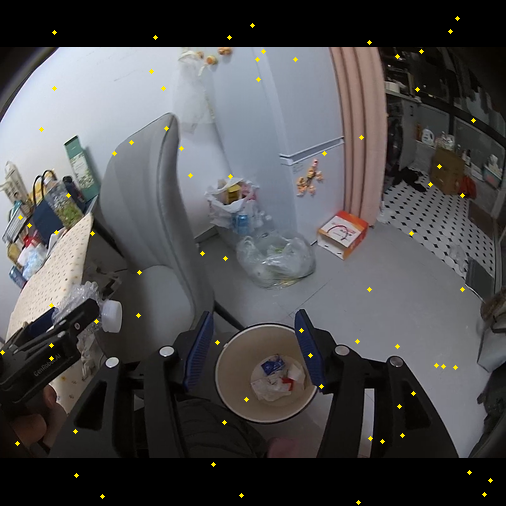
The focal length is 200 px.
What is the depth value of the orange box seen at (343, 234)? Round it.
Approx. 100 cm
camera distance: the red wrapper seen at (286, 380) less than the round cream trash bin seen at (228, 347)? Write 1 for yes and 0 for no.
0
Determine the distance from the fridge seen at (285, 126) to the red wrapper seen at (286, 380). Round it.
Approx. 88 cm
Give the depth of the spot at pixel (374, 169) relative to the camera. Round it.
Approx. 77 cm
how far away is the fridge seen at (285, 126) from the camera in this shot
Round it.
Approx. 58 cm
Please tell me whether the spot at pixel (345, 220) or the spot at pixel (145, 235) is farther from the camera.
The spot at pixel (345, 220)
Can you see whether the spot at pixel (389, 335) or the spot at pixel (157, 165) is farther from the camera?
The spot at pixel (389, 335)
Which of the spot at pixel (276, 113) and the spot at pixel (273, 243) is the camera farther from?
The spot at pixel (273, 243)
